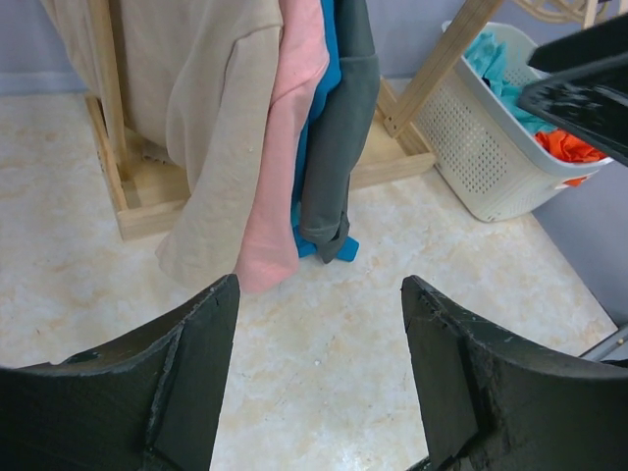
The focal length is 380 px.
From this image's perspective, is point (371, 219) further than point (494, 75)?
No

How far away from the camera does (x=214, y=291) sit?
0.125 m

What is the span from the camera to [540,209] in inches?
33.30

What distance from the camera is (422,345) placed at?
120mm

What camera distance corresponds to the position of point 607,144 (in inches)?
7.63

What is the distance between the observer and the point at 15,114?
56.6cm

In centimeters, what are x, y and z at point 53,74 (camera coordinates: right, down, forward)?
(-42.4, -25.9, 60.5)

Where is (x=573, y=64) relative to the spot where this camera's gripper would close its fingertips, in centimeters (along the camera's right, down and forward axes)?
(17.5, -13.8, 11.3)

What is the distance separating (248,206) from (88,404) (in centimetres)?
25.2

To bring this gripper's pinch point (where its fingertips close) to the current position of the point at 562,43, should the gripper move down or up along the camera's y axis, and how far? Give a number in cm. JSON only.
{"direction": "up", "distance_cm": 15.1}

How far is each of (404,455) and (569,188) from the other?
642 millimetres

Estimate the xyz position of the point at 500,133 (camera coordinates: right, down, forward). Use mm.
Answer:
(307, -173, 644)

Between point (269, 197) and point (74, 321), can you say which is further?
point (74, 321)

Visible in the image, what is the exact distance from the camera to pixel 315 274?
587 mm

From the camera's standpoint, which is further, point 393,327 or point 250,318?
point 393,327

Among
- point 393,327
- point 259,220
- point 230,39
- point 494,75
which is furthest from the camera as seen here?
point 494,75

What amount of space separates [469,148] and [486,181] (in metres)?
0.067

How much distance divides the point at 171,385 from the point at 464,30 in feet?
2.216

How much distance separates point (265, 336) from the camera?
51.7 cm

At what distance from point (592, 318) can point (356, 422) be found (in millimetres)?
529

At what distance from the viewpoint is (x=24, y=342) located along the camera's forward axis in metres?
0.428

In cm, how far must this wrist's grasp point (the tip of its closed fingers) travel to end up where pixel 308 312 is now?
41.3

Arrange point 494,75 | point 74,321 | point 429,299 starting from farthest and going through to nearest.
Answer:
point 494,75, point 74,321, point 429,299

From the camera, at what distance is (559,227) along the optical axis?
32.20 inches

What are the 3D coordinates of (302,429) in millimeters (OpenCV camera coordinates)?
(-20, 239, 472)

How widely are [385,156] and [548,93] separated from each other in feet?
1.899

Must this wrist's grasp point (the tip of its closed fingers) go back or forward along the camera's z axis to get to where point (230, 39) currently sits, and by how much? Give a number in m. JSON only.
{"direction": "forward", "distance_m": 0.107}
